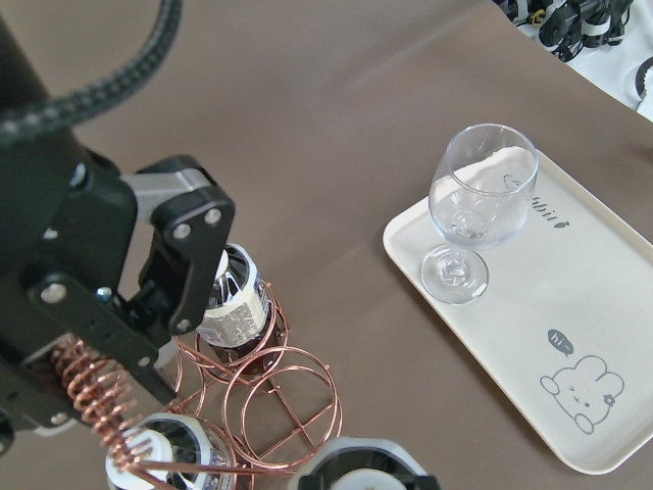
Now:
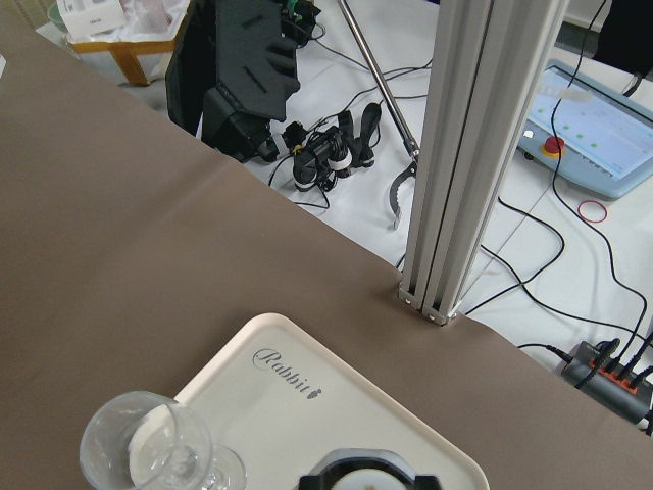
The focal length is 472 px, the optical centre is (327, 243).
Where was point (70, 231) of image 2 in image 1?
[323, 43]
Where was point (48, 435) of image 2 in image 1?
[304, 204]
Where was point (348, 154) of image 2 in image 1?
[608, 20]
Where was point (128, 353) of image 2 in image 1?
[377, 154]
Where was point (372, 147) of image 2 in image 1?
[624, 25]
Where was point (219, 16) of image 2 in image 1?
out of view
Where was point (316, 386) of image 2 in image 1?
[564, 218]
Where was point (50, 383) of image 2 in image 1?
[306, 164]
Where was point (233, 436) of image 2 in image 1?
hidden
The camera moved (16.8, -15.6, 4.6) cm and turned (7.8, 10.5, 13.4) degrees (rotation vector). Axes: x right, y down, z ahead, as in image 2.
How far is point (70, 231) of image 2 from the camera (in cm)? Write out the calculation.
In image 1: (323, 43)
Lens distortion: small
With the camera's turn undone = (323, 43) rotated by (-7.8, -10.5, -13.4) degrees = (200, 127)
Parallax in x = 200 − 70 = 130 px
Pixels from centre = 200 − 327 = -127 px
Depth = (focal length × move right − pixels from centre × move ahead) / parallax = (472 × 16.8 − (-127) × 4.6) / 130 = (7929.6 − (-584.2)) / 130 = 8513.8 / 130 = 65.5 cm
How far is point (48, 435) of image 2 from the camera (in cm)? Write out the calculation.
In image 1: (304, 204)
Lens distortion: small
With the camera's turn undone = (304, 204) rotated by (-7.8, -10.5, -13.4) degrees = (215, 285)
Parallax in x = 215 − 48 = 167 px
Pixels from centre = 215 − 327 = -112 px
Depth = (focal length × move right − pixels from centre × move ahead) / parallax = (472 × 16.8 − (-112) × 4.6) / 167 = (7929.6 − (-515.2)) / 167 = 8444.8 / 167 = 50.6 cm
